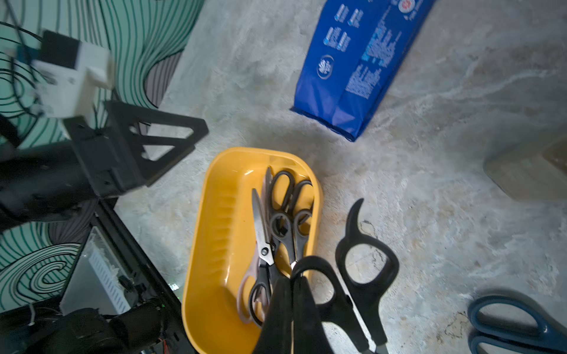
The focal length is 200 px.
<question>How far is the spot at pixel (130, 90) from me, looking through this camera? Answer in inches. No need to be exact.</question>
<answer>17 inches</answer>
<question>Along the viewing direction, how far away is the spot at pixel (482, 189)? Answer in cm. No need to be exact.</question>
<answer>20 centimeters</answer>
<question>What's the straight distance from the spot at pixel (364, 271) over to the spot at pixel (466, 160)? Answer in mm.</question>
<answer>156 millimeters</answer>
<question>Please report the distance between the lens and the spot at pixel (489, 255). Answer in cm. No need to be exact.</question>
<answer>20 centimeters</answer>
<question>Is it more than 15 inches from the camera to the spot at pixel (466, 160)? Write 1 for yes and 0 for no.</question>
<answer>0</answer>
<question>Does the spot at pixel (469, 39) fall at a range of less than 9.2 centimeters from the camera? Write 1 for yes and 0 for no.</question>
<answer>0</answer>
